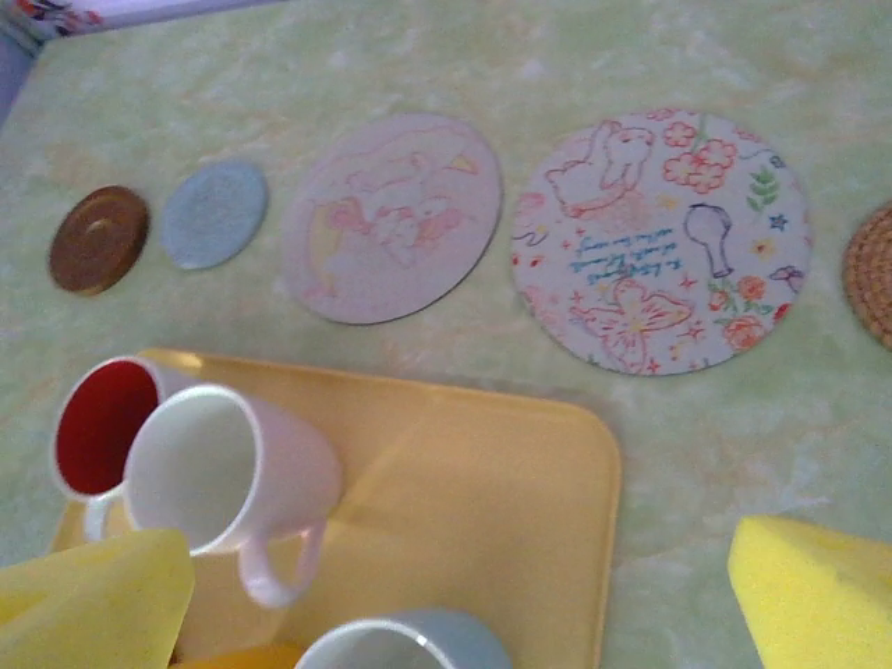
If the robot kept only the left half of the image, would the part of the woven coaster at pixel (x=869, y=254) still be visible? No.
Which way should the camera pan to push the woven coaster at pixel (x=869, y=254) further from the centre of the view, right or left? Left.
